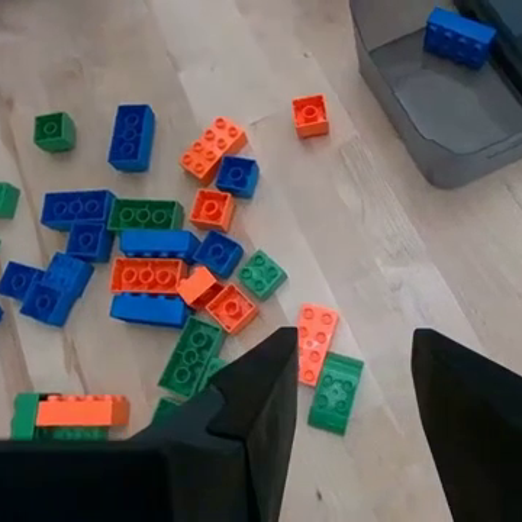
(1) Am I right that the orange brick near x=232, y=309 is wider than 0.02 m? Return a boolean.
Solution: true
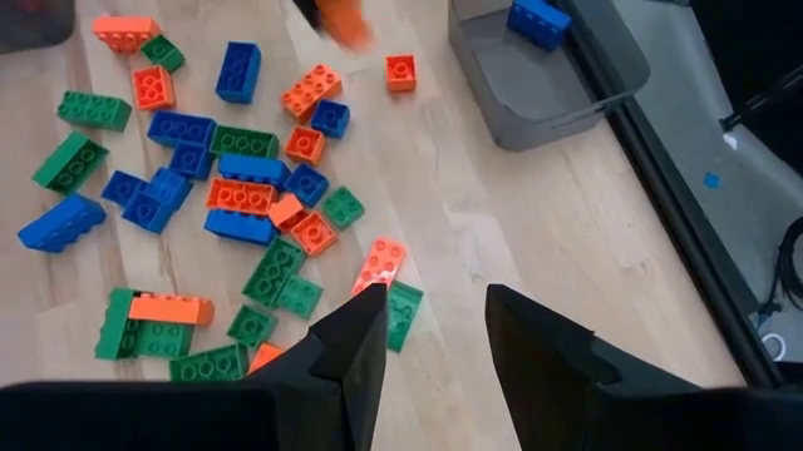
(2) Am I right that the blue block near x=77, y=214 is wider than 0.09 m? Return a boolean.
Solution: false
